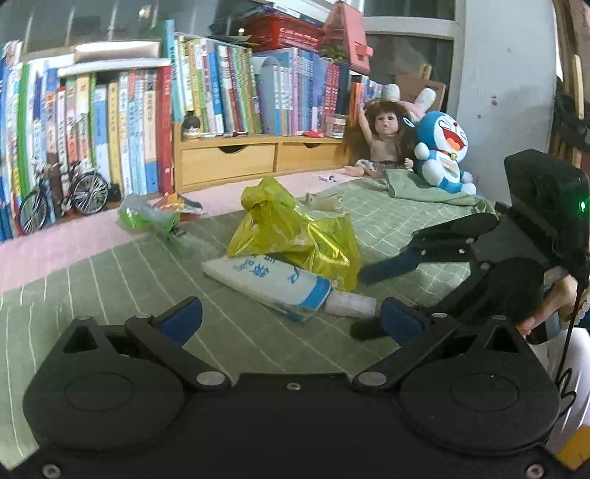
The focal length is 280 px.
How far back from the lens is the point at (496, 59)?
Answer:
Maybe 523 mm.
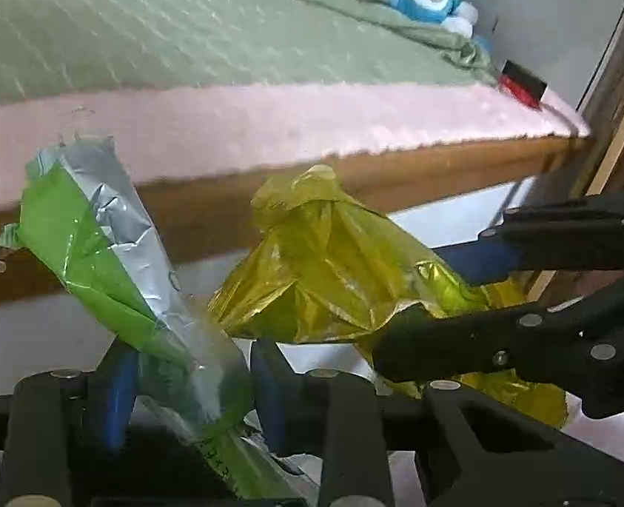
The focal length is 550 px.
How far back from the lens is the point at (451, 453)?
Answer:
Maybe 77 mm.
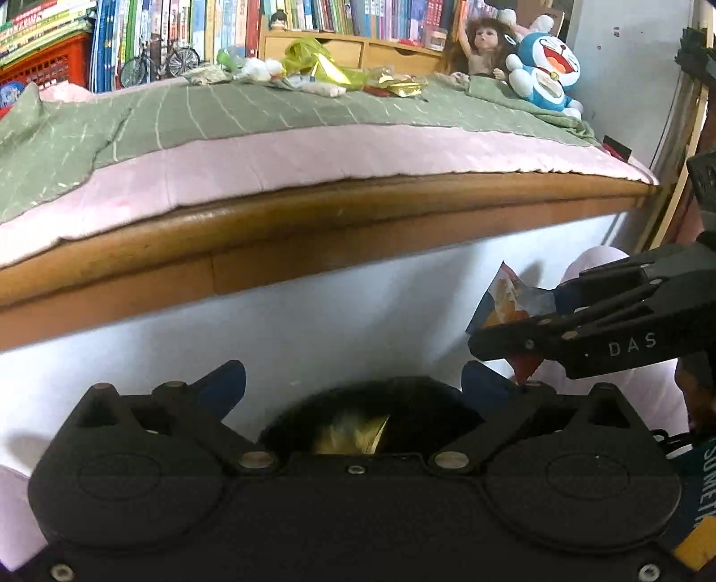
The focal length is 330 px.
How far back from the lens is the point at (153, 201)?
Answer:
Maybe 133 mm.
